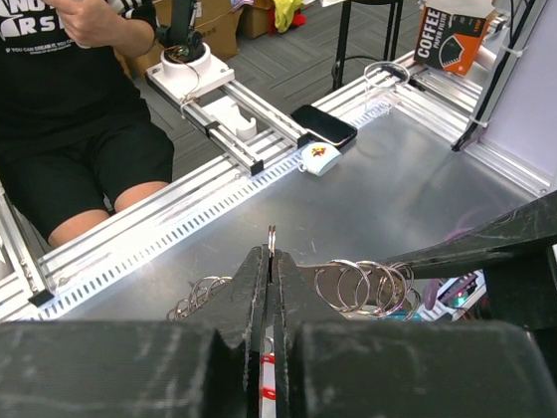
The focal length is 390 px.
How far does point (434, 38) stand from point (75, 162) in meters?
0.855

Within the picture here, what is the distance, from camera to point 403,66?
945 mm

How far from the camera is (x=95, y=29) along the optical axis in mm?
661

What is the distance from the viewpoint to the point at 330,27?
2.620m

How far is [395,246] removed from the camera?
640 mm

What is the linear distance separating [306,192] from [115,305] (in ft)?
1.221

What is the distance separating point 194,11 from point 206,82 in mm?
142

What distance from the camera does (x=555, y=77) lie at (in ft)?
1.993

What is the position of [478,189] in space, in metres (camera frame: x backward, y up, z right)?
(-0.704, 0.035, 0.363)

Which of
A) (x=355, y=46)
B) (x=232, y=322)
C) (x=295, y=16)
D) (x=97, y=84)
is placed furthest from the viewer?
(x=295, y=16)

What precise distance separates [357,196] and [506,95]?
12.46 inches

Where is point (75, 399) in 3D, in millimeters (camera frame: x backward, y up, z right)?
(-29, -15, -16)

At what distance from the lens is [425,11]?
865mm

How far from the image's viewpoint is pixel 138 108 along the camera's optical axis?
0.949m

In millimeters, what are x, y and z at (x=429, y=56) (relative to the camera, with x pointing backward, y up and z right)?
(-921, 361, 356)

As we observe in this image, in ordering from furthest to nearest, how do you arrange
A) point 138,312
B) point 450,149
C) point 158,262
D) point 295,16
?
point 295,16
point 450,149
point 158,262
point 138,312

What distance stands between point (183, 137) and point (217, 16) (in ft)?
2.513

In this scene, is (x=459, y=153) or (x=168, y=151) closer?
(x=459, y=153)

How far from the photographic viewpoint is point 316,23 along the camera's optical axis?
2.657 m

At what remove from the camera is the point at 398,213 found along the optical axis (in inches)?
26.81

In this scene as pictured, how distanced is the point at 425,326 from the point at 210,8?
2.396 meters

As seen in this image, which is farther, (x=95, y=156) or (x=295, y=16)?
(x=295, y=16)

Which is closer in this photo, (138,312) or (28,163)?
(138,312)
